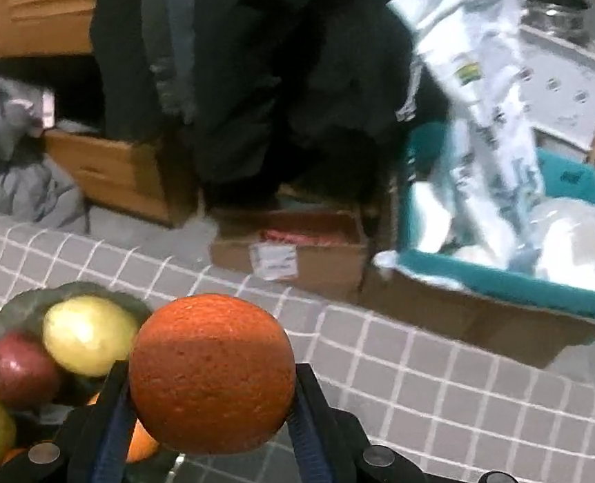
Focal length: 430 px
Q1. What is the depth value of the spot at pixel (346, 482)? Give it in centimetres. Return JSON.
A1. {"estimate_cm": 6.9}

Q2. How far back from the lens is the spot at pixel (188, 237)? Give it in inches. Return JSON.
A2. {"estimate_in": 36.9}

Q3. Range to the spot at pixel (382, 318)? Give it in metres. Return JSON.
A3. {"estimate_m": 0.360}

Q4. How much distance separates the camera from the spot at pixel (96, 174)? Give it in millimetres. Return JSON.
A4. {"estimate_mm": 876}

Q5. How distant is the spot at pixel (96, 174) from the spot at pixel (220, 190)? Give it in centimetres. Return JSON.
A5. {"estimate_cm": 30.6}

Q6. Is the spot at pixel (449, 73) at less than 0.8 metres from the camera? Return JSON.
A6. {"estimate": true}

